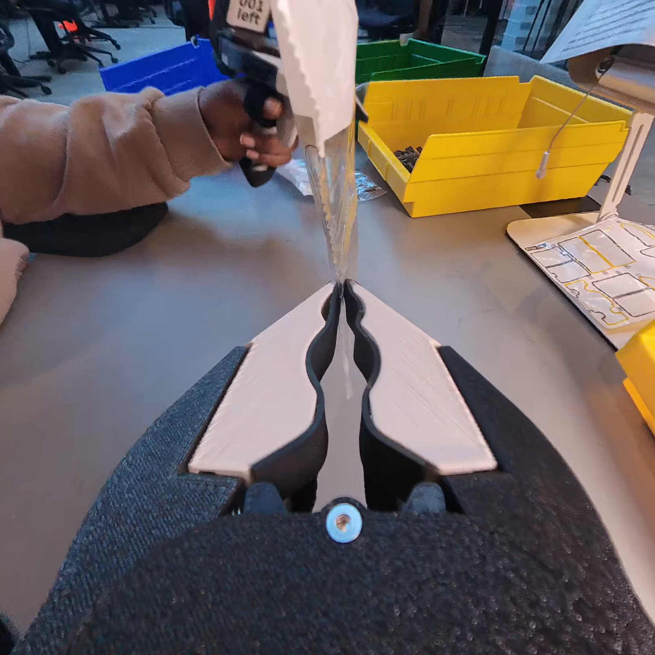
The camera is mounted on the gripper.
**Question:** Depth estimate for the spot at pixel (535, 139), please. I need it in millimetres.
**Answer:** Approximately 332 mm

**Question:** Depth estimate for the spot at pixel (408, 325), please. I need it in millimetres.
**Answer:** Approximately 104 mm

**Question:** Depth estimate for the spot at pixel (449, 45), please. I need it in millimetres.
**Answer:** Approximately 3894 mm

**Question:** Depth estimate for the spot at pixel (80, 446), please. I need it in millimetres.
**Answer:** Approximately 226 mm

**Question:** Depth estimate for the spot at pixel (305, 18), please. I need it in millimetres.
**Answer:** Approximately 87 mm

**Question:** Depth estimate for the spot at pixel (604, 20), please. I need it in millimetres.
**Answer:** Approximately 243 mm

